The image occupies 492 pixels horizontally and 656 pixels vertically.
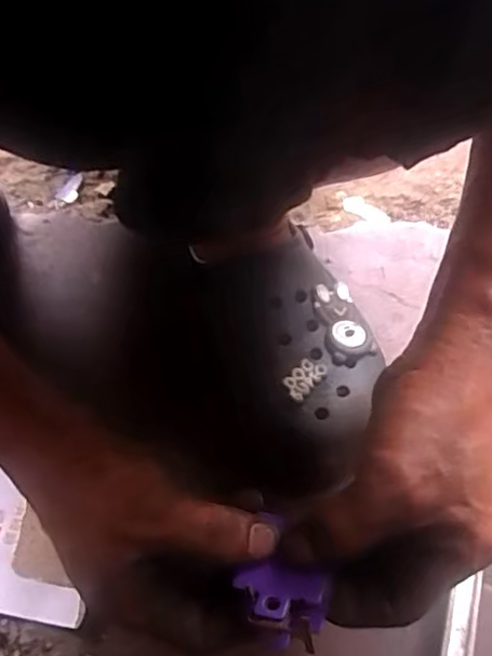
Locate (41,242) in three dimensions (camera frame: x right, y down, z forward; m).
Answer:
(-0.163, -0.062, 0.538)

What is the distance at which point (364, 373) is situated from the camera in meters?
0.40

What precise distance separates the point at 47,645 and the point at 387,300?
33.8 cm

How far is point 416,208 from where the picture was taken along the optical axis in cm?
57.9

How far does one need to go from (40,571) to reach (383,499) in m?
0.24

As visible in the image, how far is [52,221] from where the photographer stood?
545mm

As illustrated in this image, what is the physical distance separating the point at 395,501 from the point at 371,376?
178mm

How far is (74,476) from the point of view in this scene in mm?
253

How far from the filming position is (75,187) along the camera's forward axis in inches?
23.84

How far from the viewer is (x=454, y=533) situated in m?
0.23

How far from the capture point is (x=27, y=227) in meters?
0.55

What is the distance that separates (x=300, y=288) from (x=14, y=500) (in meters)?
0.23

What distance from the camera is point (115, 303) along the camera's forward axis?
0.50m

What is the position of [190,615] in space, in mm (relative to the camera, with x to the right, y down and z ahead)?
(-24, 126, 260)

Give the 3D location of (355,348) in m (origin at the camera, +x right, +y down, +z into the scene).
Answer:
(0.069, 0.016, 0.403)

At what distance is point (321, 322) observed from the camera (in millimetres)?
409
